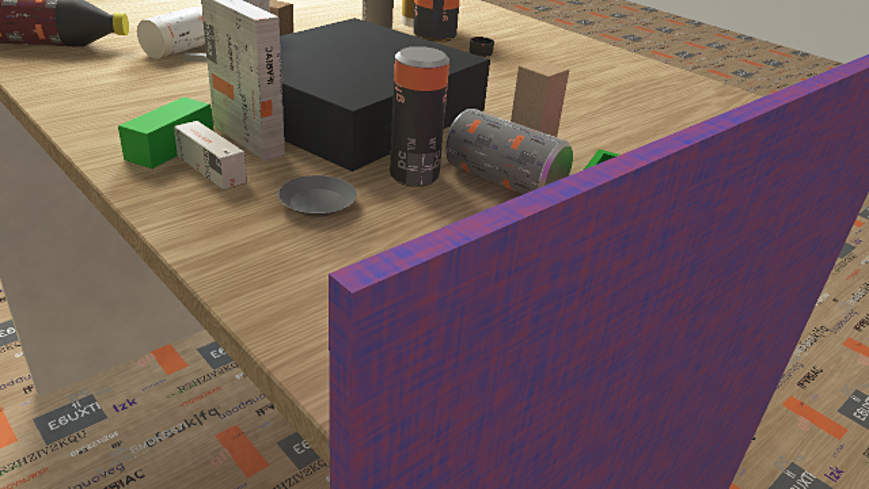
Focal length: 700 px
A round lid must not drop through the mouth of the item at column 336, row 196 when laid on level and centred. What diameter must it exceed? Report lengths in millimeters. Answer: 73
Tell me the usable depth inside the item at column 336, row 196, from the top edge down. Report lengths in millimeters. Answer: 9
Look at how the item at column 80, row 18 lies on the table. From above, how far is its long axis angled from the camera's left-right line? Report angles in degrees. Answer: 5
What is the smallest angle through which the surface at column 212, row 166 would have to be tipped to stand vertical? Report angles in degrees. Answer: 0
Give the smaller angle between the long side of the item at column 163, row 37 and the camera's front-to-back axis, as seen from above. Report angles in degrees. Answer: 26
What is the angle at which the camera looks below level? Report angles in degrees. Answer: 33
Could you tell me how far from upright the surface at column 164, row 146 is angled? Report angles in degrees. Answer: 0
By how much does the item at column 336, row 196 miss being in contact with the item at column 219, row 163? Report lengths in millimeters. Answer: 45
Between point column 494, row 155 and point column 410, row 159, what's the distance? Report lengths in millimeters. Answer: 86
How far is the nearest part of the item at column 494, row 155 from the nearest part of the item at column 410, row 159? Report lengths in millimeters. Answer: 7
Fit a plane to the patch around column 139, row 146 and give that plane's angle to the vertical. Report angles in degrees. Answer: 0
